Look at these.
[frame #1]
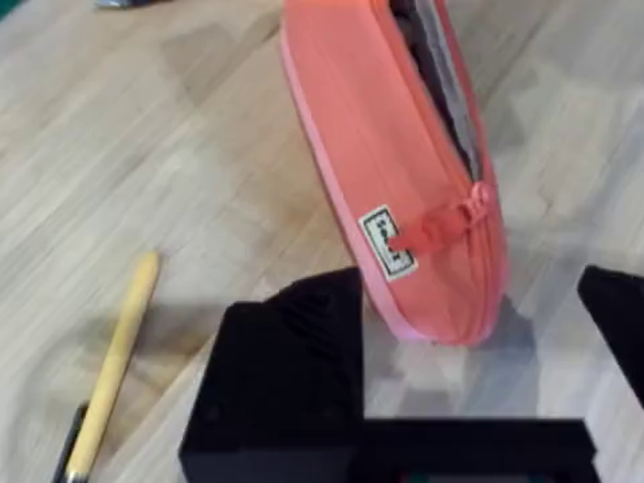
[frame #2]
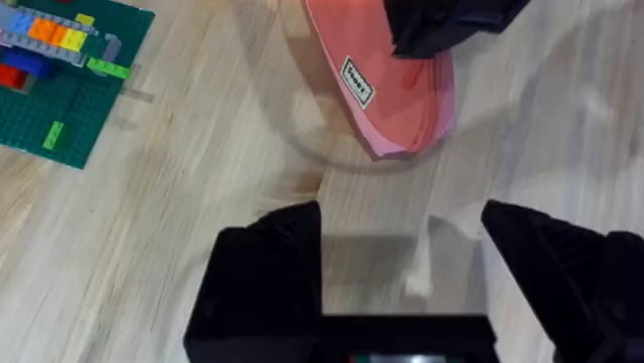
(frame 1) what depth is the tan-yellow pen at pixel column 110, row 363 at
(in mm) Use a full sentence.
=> The tan-yellow pen at pixel column 110, row 363 sits 250 mm from the camera.
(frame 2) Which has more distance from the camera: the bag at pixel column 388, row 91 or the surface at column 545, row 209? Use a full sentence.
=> Between the surface at column 545, row 209 and the bag at pixel column 388, row 91, the one lying at greater depth is the surface at column 545, row 209.
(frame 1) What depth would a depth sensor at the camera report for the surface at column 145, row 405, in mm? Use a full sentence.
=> From where the picture was taken, the surface at column 145, row 405 is about 254 mm away.
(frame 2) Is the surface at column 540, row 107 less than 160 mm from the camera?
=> no
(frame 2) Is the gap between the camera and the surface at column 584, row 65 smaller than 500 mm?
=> yes
